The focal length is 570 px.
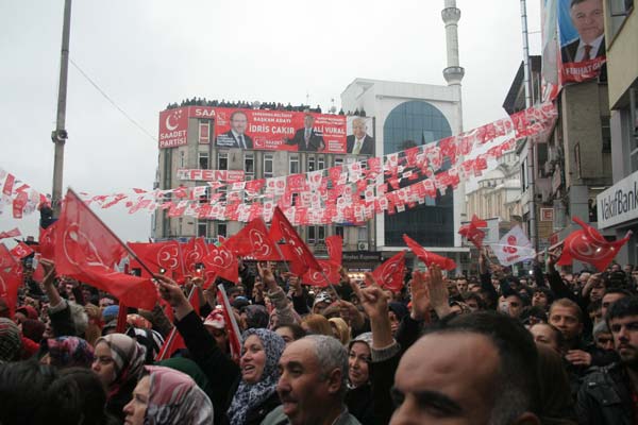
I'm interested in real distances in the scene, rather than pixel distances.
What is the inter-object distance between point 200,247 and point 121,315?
7150 millimetres

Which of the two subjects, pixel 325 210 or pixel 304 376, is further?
pixel 325 210

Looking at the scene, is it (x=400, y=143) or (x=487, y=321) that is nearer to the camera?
(x=487, y=321)

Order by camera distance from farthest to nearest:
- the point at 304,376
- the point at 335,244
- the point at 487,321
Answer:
the point at 335,244 > the point at 304,376 > the point at 487,321

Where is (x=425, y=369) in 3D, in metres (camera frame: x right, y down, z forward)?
(0.29, 0.42, 1.53)

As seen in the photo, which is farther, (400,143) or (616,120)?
(400,143)

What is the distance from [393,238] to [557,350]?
48.7 m

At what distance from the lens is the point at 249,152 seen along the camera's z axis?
49.0 m

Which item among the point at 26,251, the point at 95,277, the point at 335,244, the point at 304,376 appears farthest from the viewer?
the point at 26,251

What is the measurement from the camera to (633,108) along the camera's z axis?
547 inches

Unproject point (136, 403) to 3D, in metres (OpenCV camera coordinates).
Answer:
(-0.88, 0.92, 2.74)

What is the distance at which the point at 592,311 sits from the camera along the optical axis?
6.06 meters

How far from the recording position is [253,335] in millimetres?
3781

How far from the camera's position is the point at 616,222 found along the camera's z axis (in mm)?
14211

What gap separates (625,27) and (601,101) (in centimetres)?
873

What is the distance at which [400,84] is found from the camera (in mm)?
54281

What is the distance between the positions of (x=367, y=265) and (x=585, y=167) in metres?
29.4

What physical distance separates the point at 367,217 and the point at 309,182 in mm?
4776

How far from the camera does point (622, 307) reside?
3695 mm

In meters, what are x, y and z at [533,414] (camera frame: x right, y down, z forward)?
(0.55, 0.52, 1.45)

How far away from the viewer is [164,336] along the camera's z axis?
21.2 ft

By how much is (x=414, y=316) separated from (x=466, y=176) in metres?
13.0

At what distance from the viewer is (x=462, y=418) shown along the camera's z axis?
143 centimetres
